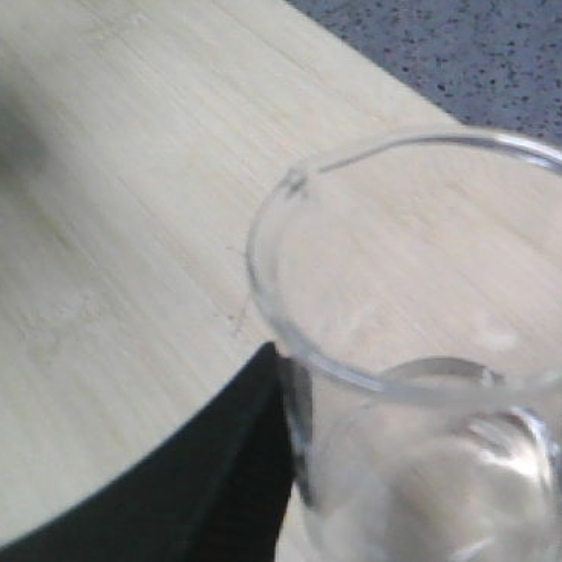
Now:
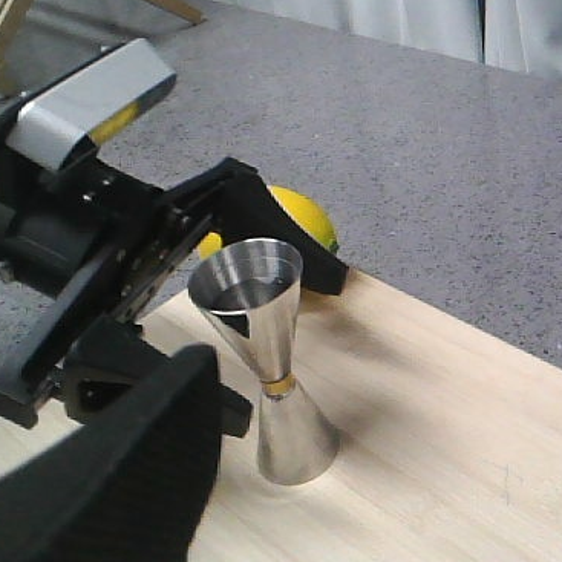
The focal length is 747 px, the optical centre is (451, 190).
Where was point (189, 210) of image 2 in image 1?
moved
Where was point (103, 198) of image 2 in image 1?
moved
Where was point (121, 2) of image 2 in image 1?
out of view
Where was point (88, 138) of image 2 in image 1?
moved
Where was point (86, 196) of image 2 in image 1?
moved
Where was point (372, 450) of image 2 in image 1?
[40, 200]
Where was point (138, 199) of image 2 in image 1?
moved
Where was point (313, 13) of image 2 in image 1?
out of view
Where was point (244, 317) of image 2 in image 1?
out of view
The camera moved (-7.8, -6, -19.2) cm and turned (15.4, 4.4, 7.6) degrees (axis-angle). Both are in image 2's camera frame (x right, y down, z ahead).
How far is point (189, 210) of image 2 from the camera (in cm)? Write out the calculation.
Match in image 1: it moved, so can't triangulate
Depth: about 34.4 cm
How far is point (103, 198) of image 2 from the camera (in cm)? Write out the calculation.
Match in image 1: it moved, so can't triangulate
Depth: about 31.5 cm
